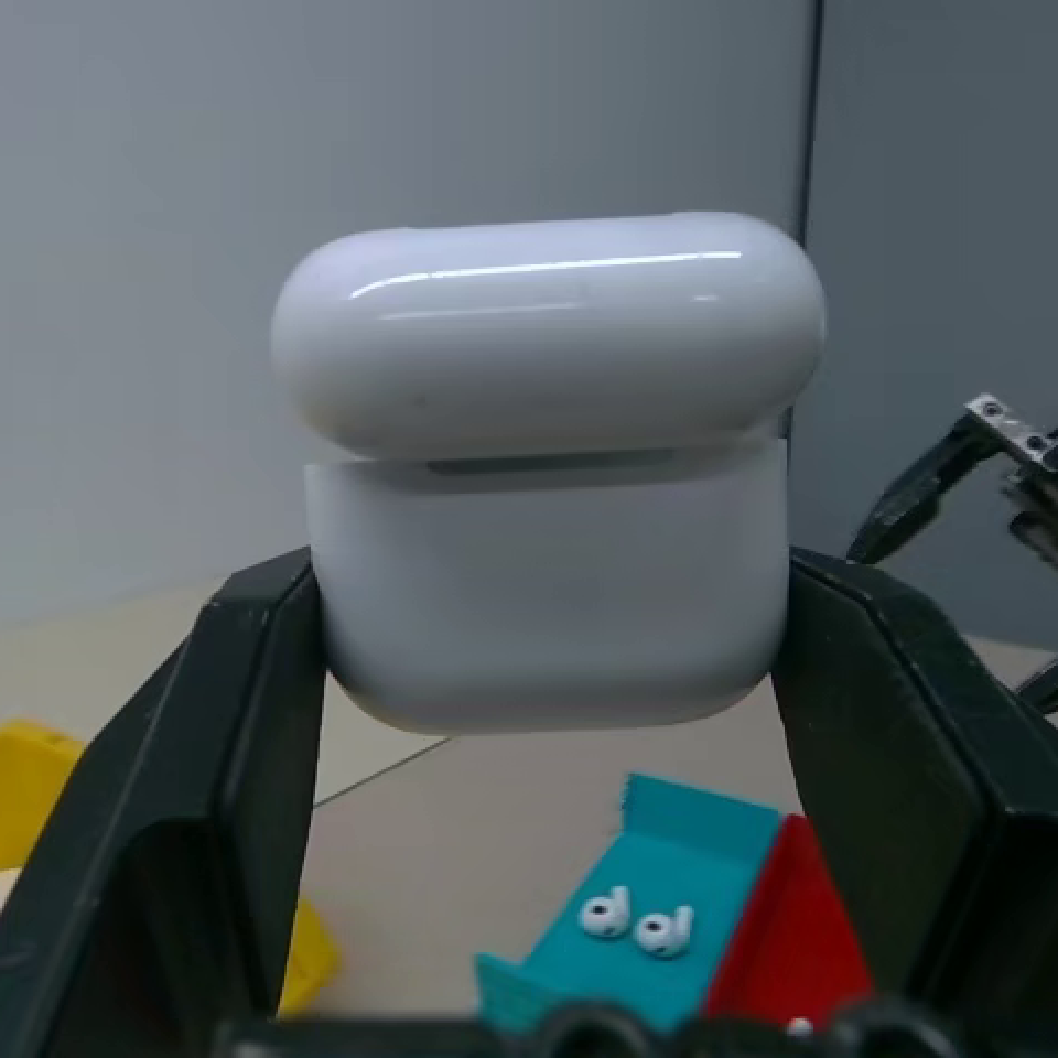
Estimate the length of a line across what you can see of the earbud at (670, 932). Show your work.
Physical size ≈ 2.1 cm
Endpoints: (635, 932), (691, 932)
Size in pixels = 691 - 635 = 56 px
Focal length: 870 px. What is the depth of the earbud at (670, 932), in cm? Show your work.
Distance = focal length * physical size / size in pixels = 870 * 2.1 / 56 = 32.6 cm
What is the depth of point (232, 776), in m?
0.062
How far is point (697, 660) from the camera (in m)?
0.086
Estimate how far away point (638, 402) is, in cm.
7.5
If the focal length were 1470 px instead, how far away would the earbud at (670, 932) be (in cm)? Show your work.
Distance = focal length * physical size / size in pixels = 1470 * 2.1 / 56 = 55.1 cm
